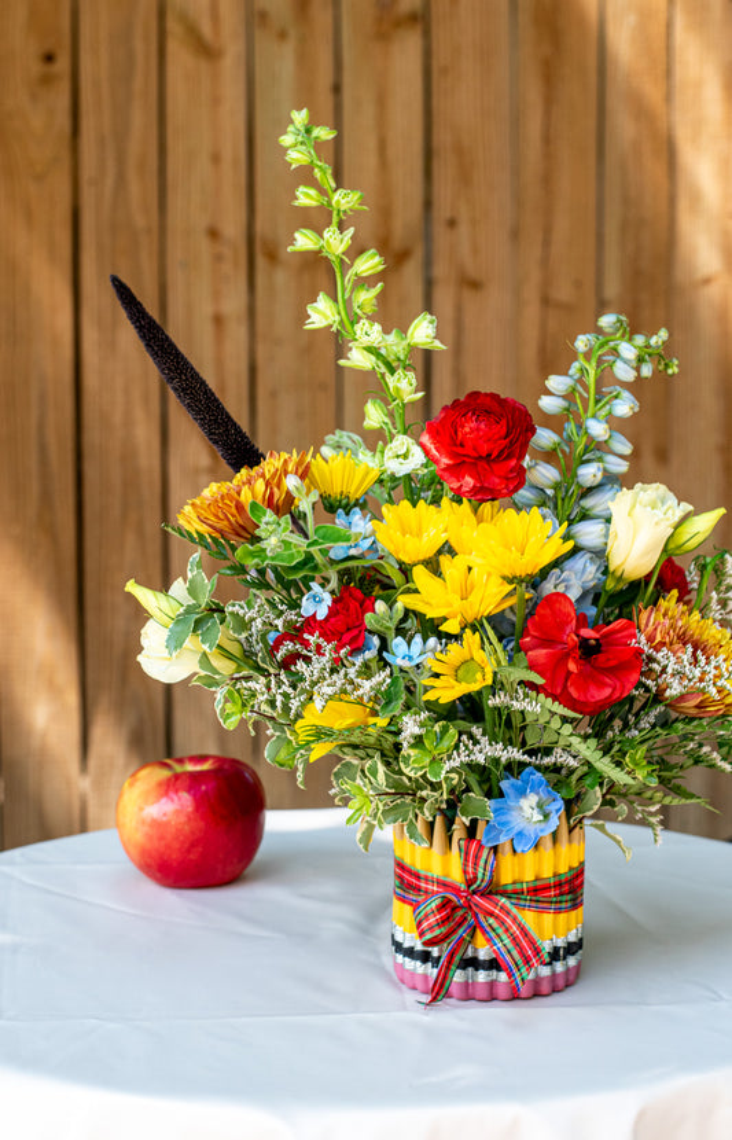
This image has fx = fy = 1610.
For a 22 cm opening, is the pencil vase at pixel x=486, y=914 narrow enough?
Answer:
yes
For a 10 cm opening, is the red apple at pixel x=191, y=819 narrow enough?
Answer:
yes
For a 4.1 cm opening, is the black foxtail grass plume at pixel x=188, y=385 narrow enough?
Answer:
yes
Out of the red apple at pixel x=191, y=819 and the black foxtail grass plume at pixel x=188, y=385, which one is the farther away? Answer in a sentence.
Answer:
Of the red apple at pixel x=191, y=819 and the black foxtail grass plume at pixel x=188, y=385, the one with the larger depth is the red apple.
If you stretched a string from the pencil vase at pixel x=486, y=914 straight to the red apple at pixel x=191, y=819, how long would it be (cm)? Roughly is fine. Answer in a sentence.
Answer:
Measured in 3D, the distance from the pencil vase at pixel x=486, y=914 to the red apple at pixel x=191, y=819 is 23 cm.
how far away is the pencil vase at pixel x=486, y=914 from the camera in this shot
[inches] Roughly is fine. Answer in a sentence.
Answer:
Seen from the camera, the pencil vase at pixel x=486, y=914 lies at a depth of 31 in.
